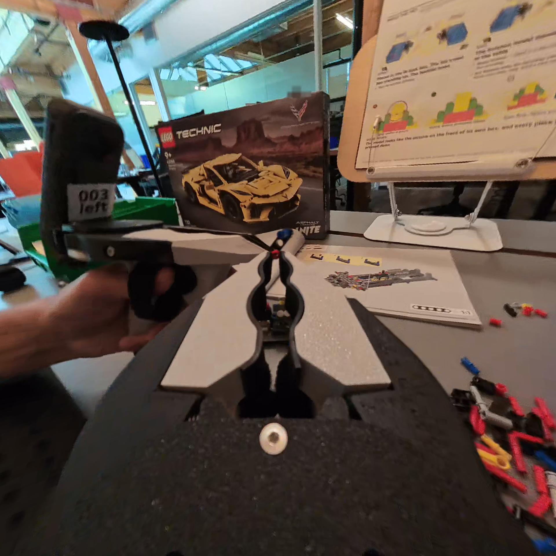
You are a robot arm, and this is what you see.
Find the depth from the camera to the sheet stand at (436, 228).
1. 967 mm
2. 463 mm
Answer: 2
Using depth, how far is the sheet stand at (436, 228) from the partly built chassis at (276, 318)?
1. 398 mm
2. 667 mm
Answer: 1
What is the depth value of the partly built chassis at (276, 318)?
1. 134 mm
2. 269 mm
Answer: 2
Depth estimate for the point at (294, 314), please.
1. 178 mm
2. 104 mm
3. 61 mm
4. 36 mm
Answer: 2
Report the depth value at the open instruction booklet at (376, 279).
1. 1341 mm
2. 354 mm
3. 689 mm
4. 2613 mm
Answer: 2
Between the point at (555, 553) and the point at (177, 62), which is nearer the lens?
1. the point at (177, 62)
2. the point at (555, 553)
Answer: 2
